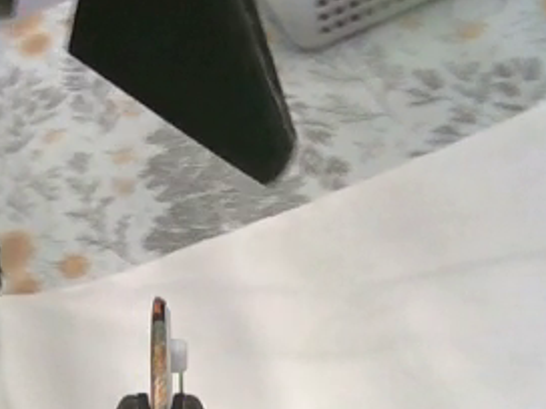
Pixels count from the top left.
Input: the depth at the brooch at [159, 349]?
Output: The camera is 134mm from the brooch at [159, 349].
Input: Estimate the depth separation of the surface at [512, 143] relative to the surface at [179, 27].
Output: That's about 283mm.
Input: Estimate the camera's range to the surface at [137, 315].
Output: The surface at [137, 315] sits about 459mm away.
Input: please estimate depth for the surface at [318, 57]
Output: 570mm.
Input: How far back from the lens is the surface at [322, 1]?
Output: The camera is 529mm from the surface at [322, 1].
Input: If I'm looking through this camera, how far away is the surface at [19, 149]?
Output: I'd say 584mm.
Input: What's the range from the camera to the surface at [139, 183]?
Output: 534mm, roughly.
